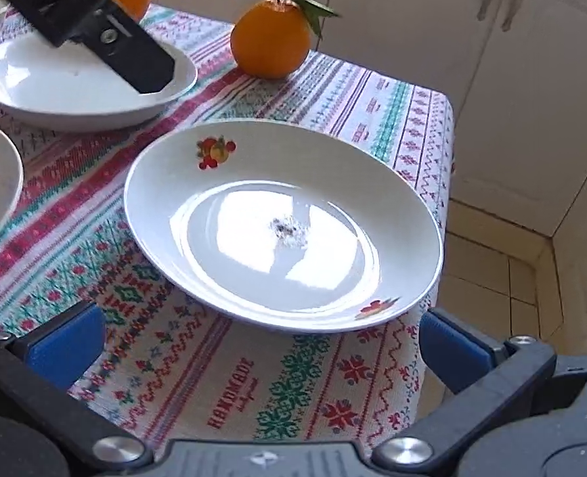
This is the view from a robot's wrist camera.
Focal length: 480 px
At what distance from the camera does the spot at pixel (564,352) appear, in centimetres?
91.2 cm
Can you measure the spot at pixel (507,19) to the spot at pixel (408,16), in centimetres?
23.3 cm
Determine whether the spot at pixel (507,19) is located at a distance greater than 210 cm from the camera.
No
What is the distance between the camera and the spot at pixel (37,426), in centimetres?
6.1 cm
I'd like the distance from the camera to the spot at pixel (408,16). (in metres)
1.016 m
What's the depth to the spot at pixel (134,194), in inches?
9.9 in
